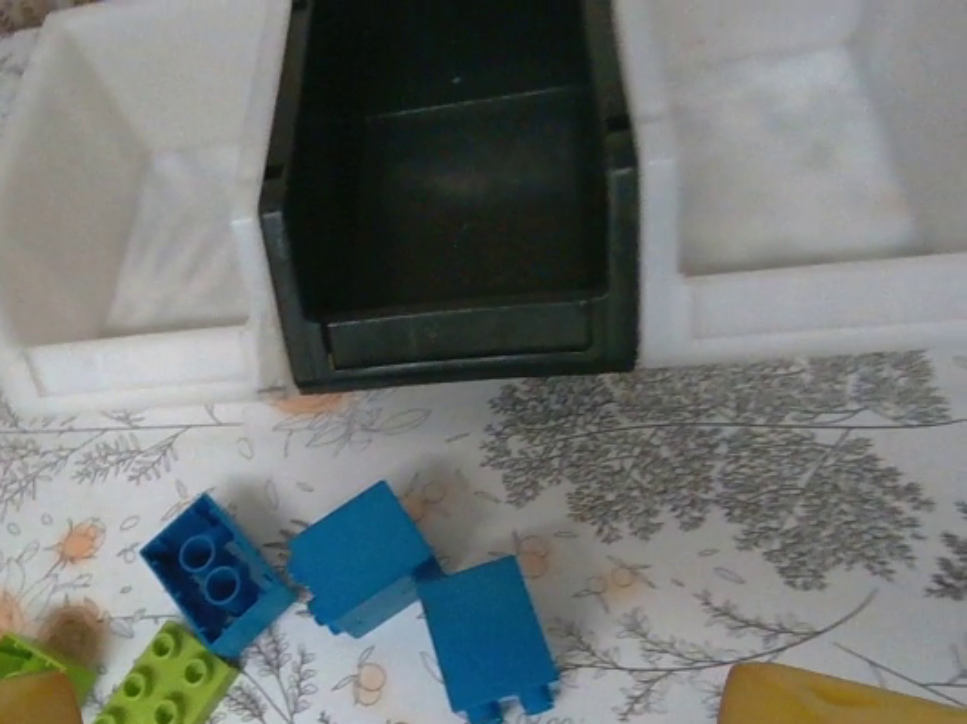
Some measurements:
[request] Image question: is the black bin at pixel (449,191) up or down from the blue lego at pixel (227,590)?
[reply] up
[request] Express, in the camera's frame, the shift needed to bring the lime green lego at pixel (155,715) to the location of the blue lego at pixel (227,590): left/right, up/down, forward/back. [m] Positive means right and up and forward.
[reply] (0.021, 0.039, 0.015)
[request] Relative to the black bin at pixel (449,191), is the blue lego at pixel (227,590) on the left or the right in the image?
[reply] left
